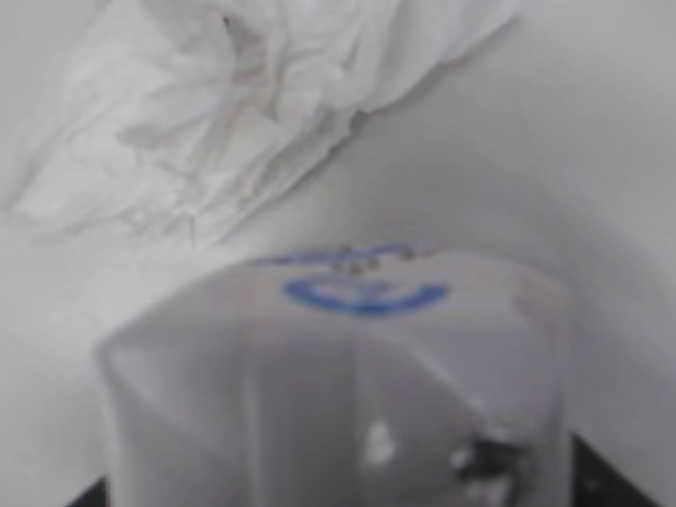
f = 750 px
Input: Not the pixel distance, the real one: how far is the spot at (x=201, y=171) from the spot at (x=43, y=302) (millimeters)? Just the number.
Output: 53
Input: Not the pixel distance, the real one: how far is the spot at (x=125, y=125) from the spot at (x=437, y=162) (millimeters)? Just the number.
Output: 68
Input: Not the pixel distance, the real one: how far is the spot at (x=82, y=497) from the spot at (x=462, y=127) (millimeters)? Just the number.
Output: 112
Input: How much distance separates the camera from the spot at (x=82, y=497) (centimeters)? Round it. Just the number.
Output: 9
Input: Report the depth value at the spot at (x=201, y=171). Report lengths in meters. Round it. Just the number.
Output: 0.14
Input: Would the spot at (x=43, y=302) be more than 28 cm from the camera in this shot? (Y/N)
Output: N
